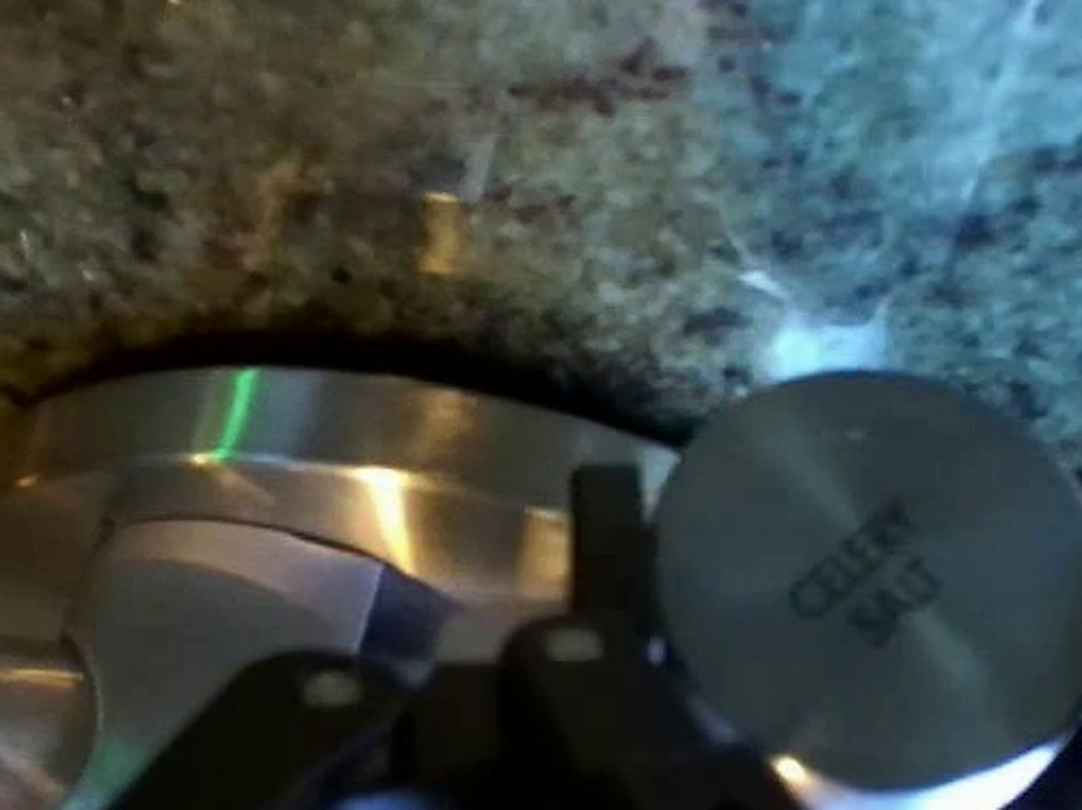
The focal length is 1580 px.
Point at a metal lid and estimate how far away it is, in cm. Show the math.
Pixel: (877, 534)
Opposite edges: (881, 374), (881, 789)
Apparent size = 789 - 374 = 415 px
Actual size ≈ 4.0 cm
Depth = focal length · actual size / apparent size = 1580 · 4.0 / 415 = 15.2 cm
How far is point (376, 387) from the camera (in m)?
0.24
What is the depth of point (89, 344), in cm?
26.4
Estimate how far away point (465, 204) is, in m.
0.21
